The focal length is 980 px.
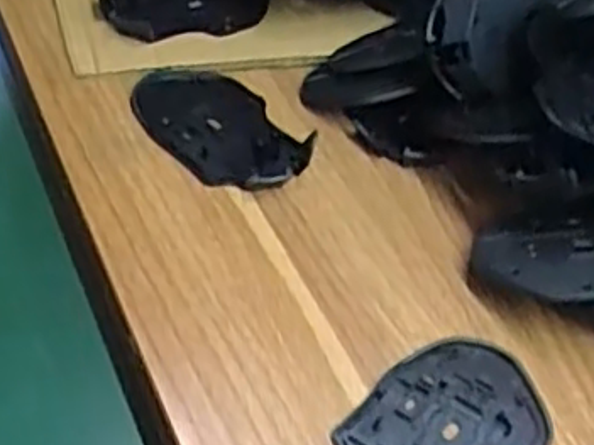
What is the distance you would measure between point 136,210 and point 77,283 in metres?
0.051

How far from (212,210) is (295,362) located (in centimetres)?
10.5

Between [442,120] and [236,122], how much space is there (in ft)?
0.380

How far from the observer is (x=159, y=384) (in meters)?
0.437

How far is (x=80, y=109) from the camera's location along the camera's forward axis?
0.566 m

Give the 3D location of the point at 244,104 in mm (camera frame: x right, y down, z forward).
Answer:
(-31, -70, 582)

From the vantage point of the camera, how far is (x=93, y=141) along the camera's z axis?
1.790 feet

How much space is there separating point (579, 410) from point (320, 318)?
0.126 m

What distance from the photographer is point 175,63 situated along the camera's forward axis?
1.996 feet

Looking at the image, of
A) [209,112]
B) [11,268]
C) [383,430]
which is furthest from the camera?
[209,112]

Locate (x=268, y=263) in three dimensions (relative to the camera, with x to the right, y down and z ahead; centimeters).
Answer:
(-1.5, 2.1, 50.2)

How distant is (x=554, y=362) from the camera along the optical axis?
484 millimetres

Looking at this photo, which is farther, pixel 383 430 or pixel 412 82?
pixel 412 82

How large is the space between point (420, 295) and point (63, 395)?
186 mm

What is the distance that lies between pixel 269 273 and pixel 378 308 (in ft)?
0.187

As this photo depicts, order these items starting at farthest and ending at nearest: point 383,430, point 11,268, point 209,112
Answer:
point 209,112 > point 11,268 > point 383,430

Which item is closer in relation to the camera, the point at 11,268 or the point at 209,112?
the point at 11,268

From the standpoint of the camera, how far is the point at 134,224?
0.509 meters

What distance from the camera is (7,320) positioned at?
0.476 metres

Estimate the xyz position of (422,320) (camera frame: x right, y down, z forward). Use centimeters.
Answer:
(6.2, 4.9, 49.4)

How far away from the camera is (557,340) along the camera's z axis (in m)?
0.496

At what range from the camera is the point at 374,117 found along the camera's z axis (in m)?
0.574

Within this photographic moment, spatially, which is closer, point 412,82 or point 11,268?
point 11,268
